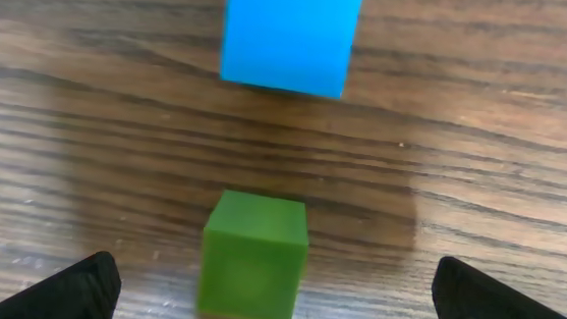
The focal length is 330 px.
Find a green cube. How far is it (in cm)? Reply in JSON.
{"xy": [256, 238], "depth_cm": 8.1}
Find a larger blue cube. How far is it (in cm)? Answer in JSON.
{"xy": [291, 19], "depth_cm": 6.8}
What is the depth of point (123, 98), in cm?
9.9
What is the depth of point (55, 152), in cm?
10.5
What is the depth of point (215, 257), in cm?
8.3
